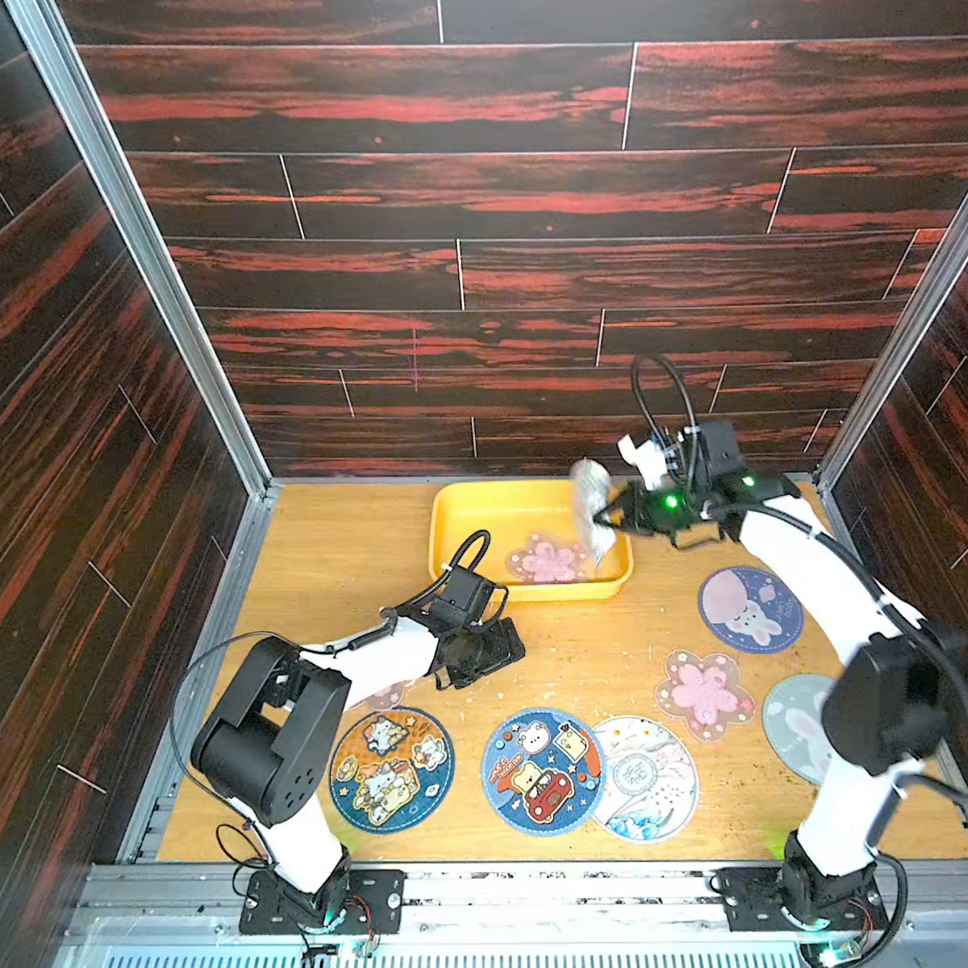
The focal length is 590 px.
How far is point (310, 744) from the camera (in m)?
0.47
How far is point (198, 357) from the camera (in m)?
0.99
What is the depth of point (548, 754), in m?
0.86
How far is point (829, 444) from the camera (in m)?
1.19
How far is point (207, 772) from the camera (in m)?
0.48
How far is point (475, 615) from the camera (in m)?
0.77
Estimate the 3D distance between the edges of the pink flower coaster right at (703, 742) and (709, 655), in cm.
14.0
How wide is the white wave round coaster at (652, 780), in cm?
13.5
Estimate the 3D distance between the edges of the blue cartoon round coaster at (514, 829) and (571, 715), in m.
0.18
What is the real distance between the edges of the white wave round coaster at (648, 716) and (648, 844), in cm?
17.5
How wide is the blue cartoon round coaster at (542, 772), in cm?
17.5
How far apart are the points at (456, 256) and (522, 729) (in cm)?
71.3
